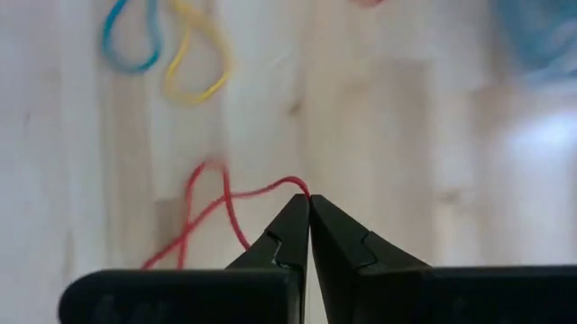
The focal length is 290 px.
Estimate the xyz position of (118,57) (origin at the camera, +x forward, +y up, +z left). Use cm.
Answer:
(16.4, 5.8, 9.5)

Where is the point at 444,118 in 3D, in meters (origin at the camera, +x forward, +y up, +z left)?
(0.198, 0.028, -0.107)

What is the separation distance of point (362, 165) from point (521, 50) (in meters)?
0.138

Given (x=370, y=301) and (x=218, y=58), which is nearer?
(x=370, y=301)

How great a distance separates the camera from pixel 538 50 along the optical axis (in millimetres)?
203

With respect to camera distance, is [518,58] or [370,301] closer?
[370,301]

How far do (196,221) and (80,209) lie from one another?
0.204 feet

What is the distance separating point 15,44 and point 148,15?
70mm

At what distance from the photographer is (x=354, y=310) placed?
0.213 feet

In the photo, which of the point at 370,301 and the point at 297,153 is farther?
the point at 297,153

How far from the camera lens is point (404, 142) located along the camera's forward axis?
0.193 metres

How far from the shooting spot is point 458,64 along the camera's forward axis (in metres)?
0.200

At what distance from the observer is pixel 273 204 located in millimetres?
178

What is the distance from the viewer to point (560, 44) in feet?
0.679

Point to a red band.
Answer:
[199, 218]

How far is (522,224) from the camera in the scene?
0.208m

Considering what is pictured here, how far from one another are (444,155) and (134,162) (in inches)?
7.70

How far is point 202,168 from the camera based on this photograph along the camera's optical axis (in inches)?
6.75
